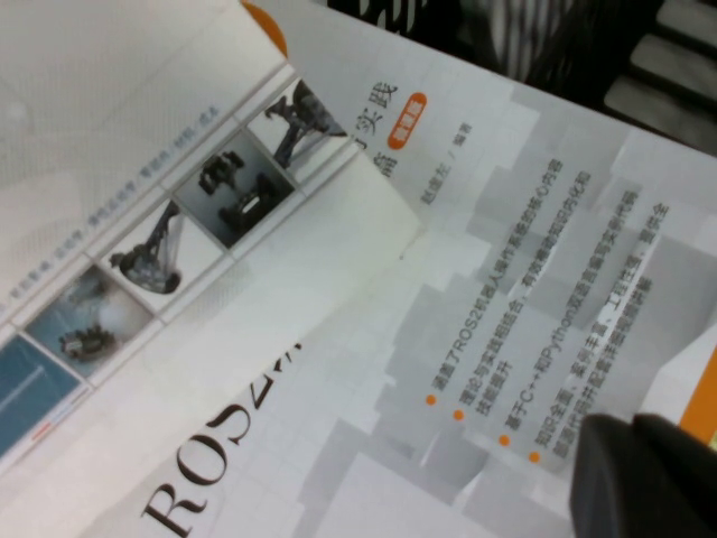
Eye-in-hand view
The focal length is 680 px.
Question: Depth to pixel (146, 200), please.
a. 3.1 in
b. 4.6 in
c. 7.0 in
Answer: c.

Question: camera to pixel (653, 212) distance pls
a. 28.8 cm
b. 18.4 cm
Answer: b.

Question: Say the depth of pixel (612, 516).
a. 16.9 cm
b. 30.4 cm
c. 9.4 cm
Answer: c.

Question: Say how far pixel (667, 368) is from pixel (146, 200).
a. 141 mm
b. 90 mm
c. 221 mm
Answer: a.

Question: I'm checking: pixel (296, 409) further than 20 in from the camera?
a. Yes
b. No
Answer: b.

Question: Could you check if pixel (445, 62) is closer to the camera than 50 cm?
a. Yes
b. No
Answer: a.

